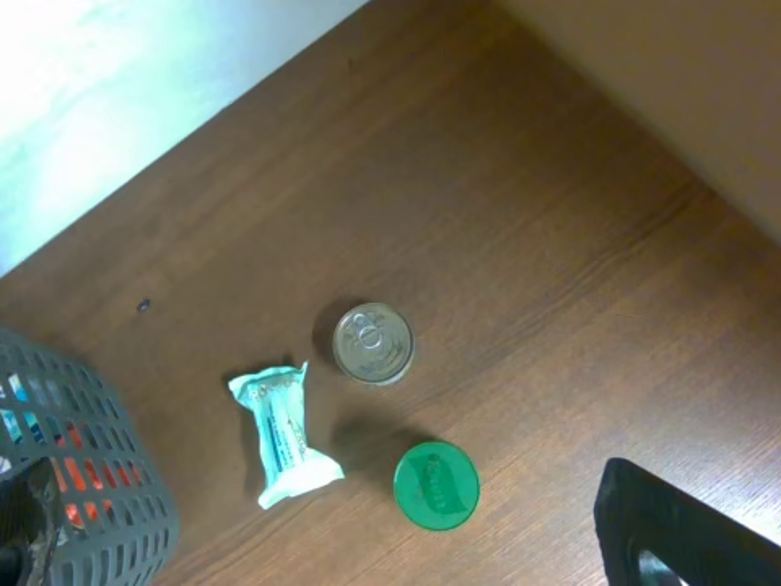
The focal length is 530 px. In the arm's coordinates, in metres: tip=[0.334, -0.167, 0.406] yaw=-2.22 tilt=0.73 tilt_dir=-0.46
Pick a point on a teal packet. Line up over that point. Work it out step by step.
Teal packet: pixel (301, 469)
Where the gripper would land: (404, 455)
Gap right in the image ≈ -0.089 m
Gap up in the image ≈ -0.014 m
Image right, in the arm's axes = (cos(yaw), sin(yaw)) = (cos(-2.22), sin(-2.22)) = (-0.605, -0.797)
Image up, in the arm's axes = (-sin(yaw), cos(yaw)) = (0.797, -0.605)
Move = gap right · image right + gap up · image up = -0.089 · (-0.605, -0.797) + (-0.014) · (0.797, -0.605) = (0.043, 0.079) m
Target = tip + move = (0.334, -0.167) + (0.043, 0.079) = (0.377, -0.088) m
Distance to move = √(0.043² + 0.079²) = 0.090 m
Lined up already (within 0.02 m)? 0.090 ≥ 0.02, so no
